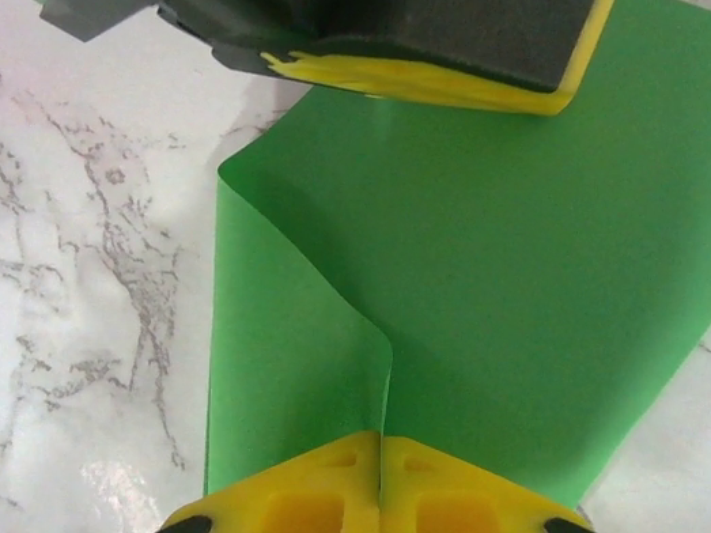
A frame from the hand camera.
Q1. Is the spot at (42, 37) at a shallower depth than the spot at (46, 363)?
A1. No

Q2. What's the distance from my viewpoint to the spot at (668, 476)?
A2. 89 mm

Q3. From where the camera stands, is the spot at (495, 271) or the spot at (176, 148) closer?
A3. The spot at (495, 271)

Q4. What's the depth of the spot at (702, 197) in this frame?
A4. 99 mm

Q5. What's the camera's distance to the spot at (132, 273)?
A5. 125 mm

